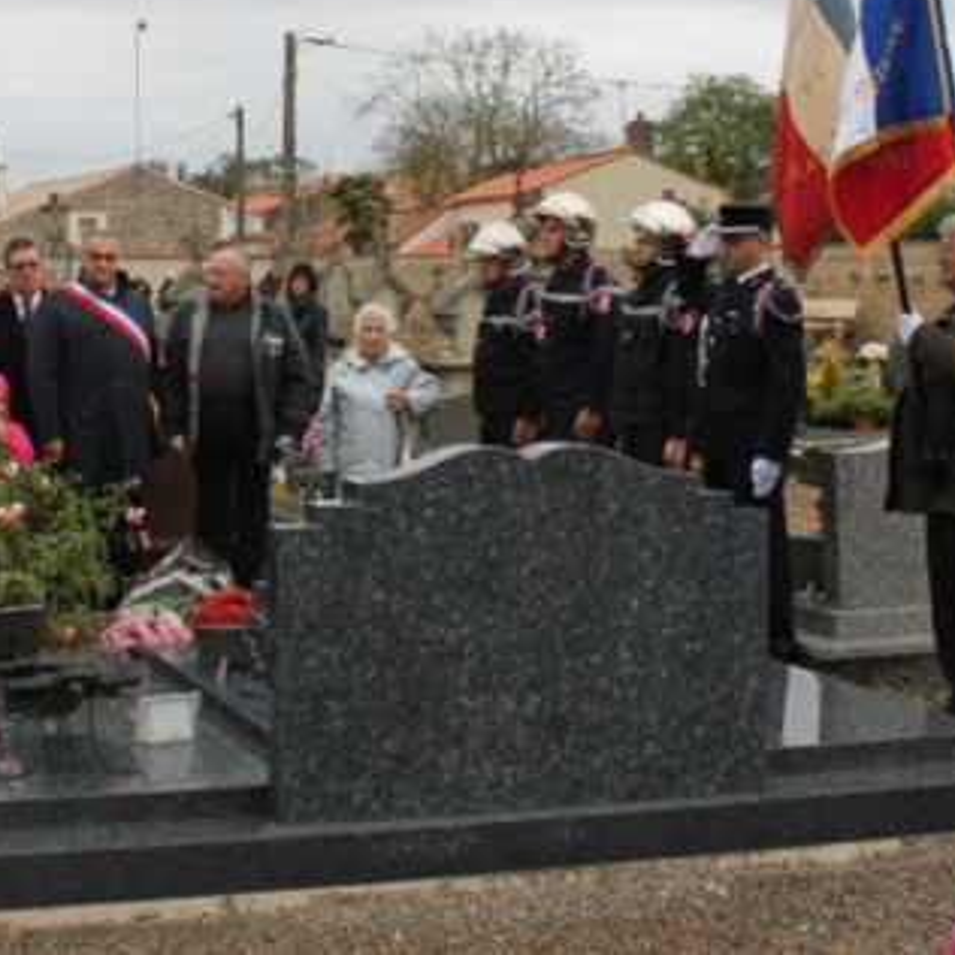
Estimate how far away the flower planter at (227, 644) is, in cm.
756.6
